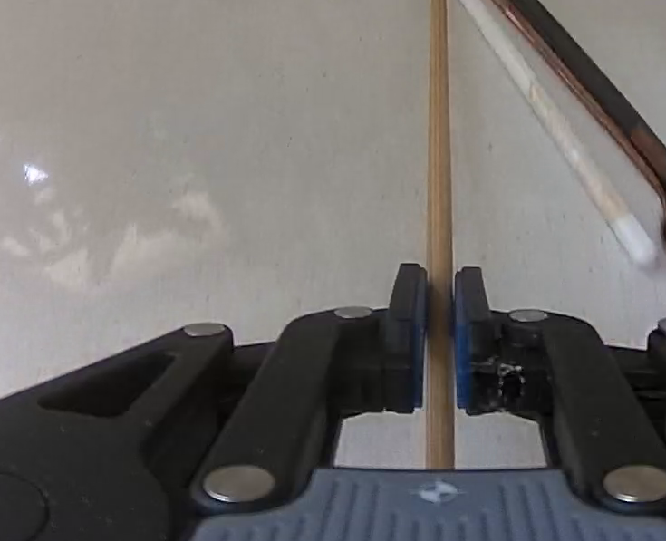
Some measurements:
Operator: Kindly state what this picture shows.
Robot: The picture shows a robotic gripper with its fingers on either side of a thin stick above a pale surface, with other long, narrow objects nearby.
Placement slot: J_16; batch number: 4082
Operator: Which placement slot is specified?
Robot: J_16
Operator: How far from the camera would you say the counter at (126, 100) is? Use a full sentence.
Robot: The counter at (126, 100) lies at roughly 231mm from the camera.
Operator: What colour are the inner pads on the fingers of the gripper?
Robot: Blue
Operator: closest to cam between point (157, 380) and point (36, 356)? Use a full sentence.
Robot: Checking point (157, 380) against point (36, 356), the one with less depth is point (157, 380).
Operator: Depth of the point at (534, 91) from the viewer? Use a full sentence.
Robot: Measured from the camera, the point at (534, 91) is 222mm away.
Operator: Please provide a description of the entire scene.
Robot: A black robotic gripper with two opposing fingers is positioned around a slender, light brown stick on a pale, slightly glossy surface. In the upper right, a white stick-like object with a patterned middle section lies beside a dark object with reddish-brown edging. Bright reflections are visible on the left side of the surface.
